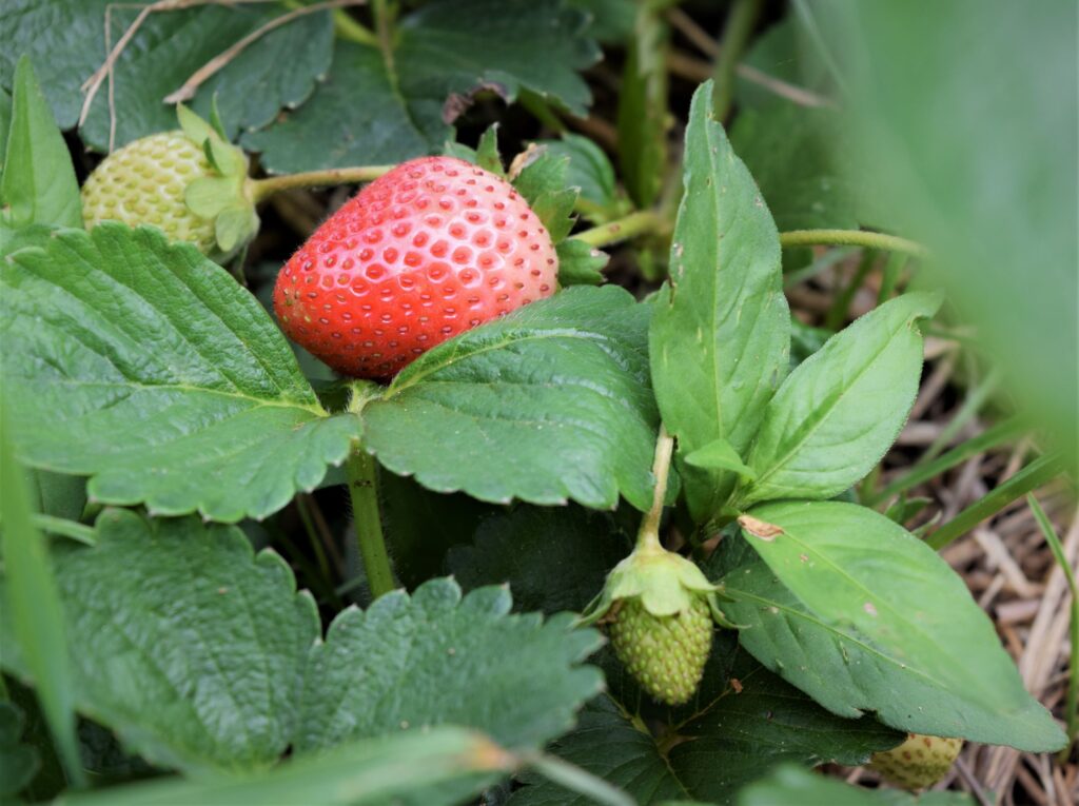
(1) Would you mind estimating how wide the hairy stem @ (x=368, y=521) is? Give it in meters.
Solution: About 0.004 metres.
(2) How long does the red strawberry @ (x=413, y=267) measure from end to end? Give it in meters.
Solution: About 0.035 metres.
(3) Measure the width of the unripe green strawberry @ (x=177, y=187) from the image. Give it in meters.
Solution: About 0.018 metres.
